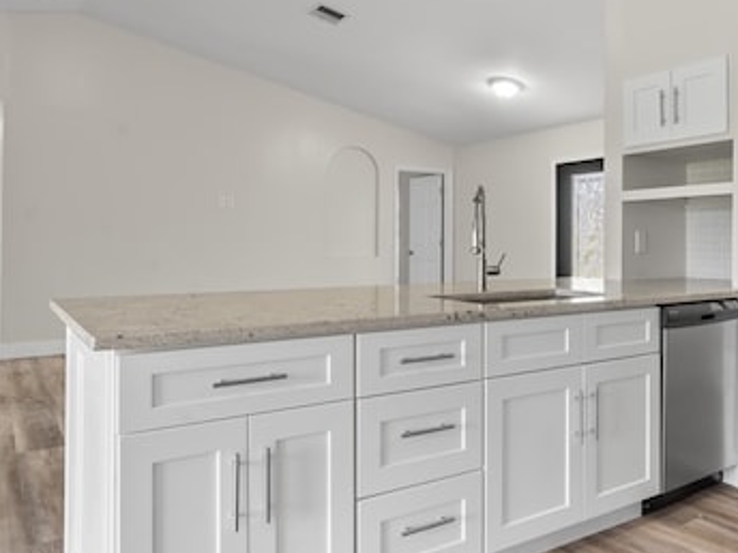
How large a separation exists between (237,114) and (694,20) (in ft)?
16.1

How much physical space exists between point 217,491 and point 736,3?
288 cm

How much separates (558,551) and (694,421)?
842 mm

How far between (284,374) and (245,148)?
575cm

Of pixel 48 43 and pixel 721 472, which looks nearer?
pixel 721 472

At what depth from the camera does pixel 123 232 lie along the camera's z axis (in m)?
6.65

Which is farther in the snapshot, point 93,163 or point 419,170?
point 419,170

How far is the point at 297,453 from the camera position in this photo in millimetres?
1737

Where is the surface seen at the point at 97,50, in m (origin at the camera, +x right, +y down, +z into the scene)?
(-2.42, -2.04, 6.55)

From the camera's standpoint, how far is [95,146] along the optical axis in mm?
6552

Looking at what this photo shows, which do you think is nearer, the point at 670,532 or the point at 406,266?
the point at 670,532

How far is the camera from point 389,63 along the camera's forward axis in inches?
240

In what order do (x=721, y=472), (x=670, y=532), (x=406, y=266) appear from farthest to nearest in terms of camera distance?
(x=406, y=266), (x=721, y=472), (x=670, y=532)

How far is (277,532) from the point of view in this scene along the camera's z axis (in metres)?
1.71

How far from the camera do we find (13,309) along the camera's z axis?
638 cm

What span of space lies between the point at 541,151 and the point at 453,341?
17.6 ft

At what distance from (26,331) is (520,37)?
16.1ft

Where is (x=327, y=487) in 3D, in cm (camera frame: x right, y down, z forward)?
(-10, 54, 178)

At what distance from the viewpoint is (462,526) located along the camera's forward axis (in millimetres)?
2031

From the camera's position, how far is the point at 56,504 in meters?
2.92

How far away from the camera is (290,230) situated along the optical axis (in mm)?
7410

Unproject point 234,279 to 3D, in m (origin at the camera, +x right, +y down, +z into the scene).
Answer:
(-1.33, 0.04, 7.17)

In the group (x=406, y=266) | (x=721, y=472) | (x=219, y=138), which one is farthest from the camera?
(x=406, y=266)
